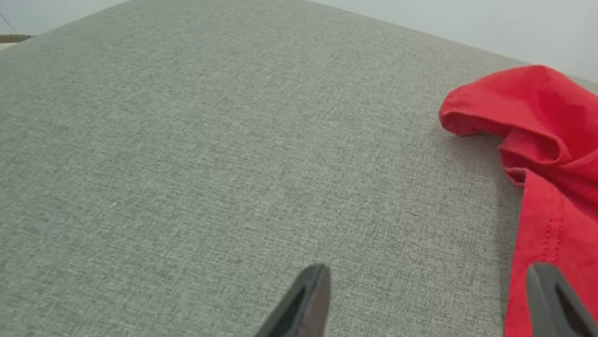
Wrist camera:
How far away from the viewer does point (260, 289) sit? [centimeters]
approx. 18.0 centimeters
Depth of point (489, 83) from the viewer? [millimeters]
approx. 240 millimeters
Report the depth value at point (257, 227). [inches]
approx. 8.0 inches
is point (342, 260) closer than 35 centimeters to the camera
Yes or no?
yes
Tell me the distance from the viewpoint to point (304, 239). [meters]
approx. 0.198 meters
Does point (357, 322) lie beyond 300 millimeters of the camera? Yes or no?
no
